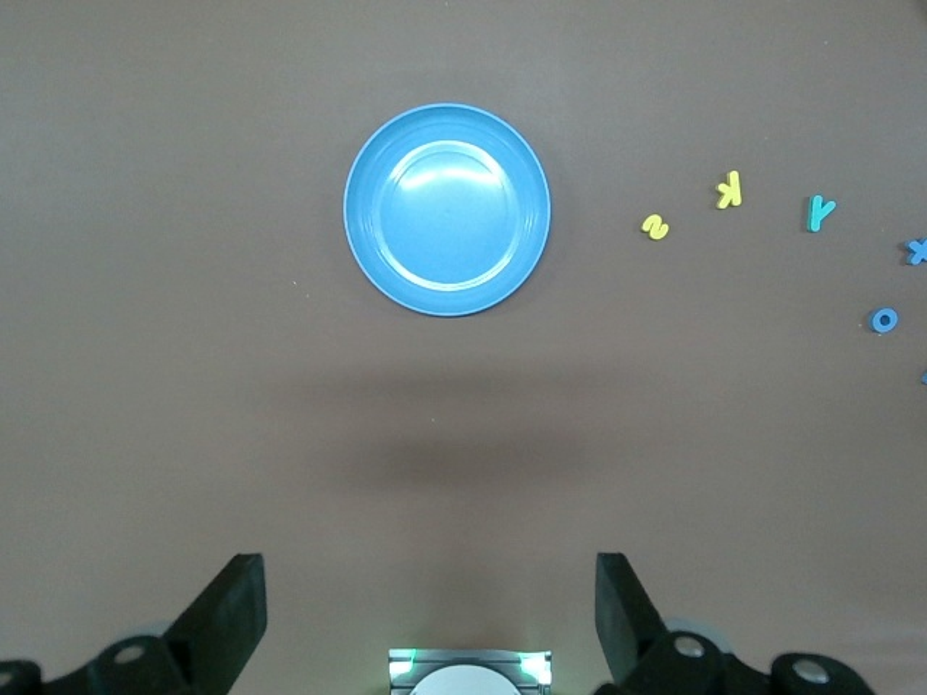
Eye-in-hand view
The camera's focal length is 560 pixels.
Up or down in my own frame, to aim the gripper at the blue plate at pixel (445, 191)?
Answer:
up
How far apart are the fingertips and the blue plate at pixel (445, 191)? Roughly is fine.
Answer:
44 cm
